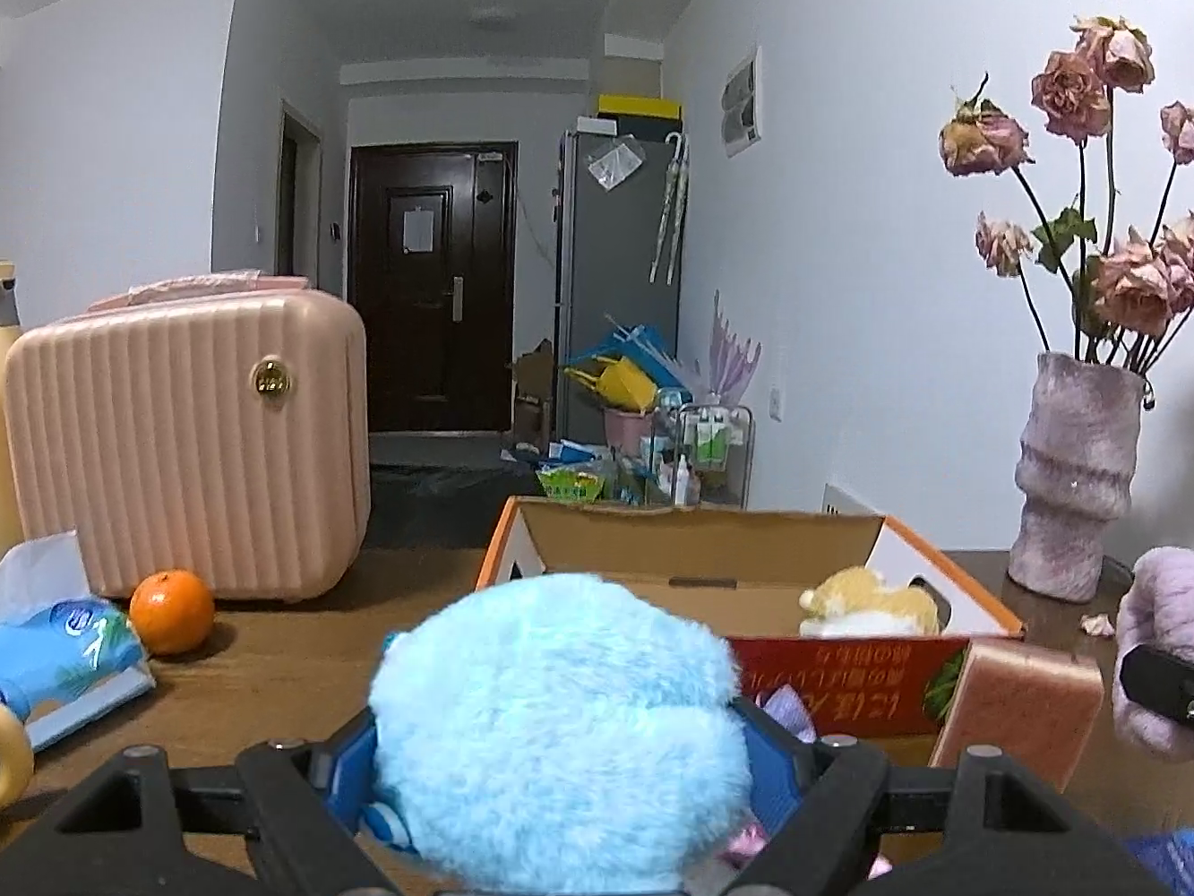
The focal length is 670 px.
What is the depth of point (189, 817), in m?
0.09
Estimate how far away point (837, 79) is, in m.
1.27
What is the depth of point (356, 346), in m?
0.49
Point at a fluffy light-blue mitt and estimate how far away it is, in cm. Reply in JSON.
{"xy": [562, 738], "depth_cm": 11.7}
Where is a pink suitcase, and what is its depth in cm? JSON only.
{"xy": [189, 423], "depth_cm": 42.2}
